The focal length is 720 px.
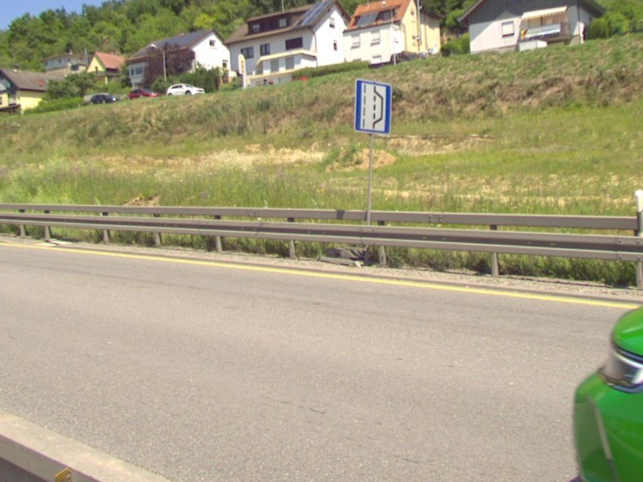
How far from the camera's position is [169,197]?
993 inches

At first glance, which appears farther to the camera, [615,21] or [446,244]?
[615,21]

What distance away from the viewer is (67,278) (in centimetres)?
1137

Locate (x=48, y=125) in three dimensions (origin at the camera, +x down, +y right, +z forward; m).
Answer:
(-11.38, -27.78, 71.68)

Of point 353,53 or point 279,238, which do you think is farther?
point 353,53

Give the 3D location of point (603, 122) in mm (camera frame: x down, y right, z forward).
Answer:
(-5756, 14023, 35508)

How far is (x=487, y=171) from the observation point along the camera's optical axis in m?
25.4

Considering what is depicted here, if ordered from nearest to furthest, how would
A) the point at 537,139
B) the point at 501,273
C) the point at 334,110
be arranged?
the point at 501,273
the point at 537,139
the point at 334,110

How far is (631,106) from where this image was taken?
36.1 meters

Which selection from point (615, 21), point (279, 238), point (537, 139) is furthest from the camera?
point (615, 21)

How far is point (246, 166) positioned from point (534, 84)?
24.6m

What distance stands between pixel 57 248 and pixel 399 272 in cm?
1004

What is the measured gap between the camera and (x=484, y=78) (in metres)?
46.3

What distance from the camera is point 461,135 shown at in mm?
39572

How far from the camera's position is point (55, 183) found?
33.3 meters

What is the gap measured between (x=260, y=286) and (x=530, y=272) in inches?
151

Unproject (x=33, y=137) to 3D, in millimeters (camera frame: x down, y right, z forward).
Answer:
(-10169, -29097, 71132)

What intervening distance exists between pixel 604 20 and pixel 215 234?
5071 centimetres

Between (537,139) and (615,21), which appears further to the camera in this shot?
(615,21)

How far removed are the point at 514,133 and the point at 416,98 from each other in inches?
512

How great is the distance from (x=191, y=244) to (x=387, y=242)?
211 inches

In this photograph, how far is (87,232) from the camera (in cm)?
1855

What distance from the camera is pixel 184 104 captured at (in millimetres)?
63320
